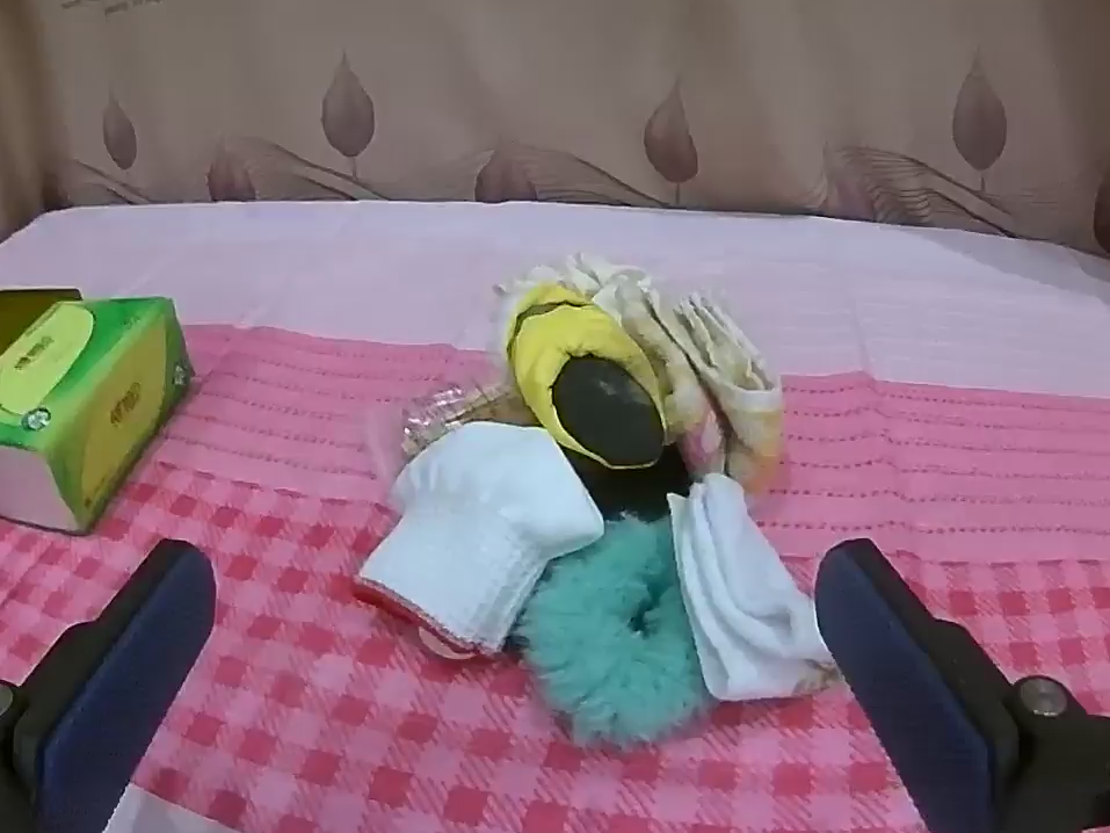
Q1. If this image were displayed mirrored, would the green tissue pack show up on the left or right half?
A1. right

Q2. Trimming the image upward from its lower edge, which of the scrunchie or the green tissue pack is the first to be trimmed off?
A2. the scrunchie

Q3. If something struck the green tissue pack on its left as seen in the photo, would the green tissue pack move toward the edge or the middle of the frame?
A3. the middle

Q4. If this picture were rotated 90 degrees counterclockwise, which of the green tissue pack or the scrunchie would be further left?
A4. the green tissue pack

